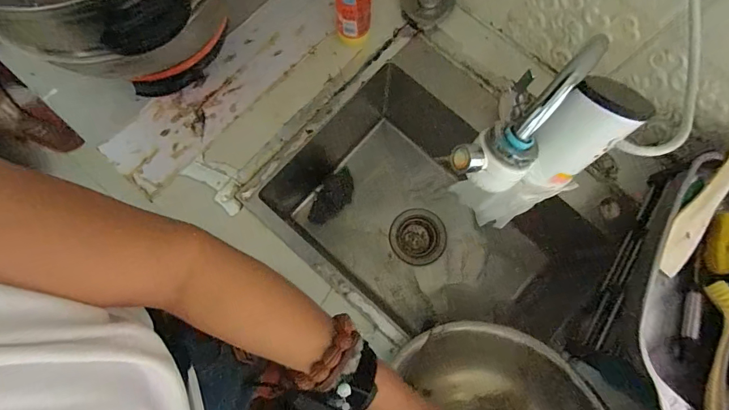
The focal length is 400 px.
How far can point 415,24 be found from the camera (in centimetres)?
66.4

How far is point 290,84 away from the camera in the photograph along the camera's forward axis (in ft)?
2.120

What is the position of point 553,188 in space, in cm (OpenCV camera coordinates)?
(19.1, -1.6, 40.3)

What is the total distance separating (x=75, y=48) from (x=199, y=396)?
0.386 meters

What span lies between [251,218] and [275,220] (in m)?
0.036

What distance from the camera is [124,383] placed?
0.229m

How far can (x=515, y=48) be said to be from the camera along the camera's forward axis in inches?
26.18

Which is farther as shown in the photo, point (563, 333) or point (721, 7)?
point (563, 333)

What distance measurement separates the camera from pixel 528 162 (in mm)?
354

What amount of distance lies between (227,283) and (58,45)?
0.334 m

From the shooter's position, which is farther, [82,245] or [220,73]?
[220,73]

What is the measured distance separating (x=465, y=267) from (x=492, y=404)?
0.306 meters

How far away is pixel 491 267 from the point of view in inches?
31.01

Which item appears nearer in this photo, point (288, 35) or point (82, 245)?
point (82, 245)

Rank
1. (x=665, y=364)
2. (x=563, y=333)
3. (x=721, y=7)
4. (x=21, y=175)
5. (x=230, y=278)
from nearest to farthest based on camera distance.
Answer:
(x=21, y=175) → (x=230, y=278) → (x=721, y=7) → (x=665, y=364) → (x=563, y=333)

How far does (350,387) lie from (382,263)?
43.6 cm

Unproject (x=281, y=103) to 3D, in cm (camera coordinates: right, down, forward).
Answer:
(-13.2, -16.3, 63.8)

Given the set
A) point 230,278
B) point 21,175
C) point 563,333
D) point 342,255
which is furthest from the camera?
point 342,255

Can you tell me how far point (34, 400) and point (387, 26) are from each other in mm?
649

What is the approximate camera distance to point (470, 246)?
79.0 centimetres

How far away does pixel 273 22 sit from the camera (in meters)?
0.664

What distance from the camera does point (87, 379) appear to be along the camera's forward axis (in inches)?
8.24

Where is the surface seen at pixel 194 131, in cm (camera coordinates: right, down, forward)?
(-26.5, -11.4, 62.1)
